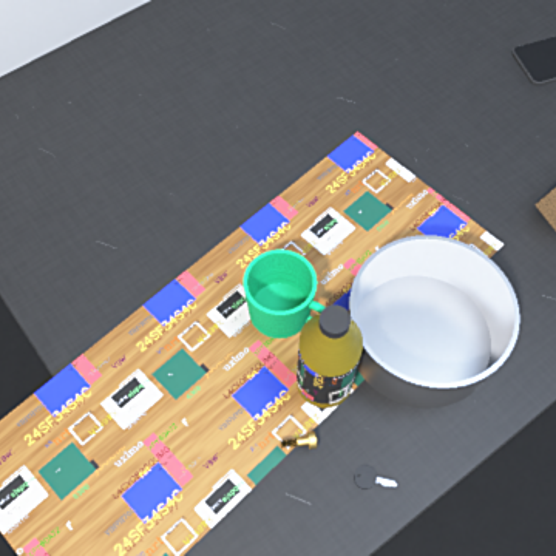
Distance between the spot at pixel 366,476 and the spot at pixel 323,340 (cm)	18.4
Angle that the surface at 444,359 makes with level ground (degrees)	0
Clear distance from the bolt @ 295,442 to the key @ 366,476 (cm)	4.9
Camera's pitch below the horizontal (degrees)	62
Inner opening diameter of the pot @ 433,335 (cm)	17.5
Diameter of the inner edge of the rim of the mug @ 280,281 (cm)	7.5
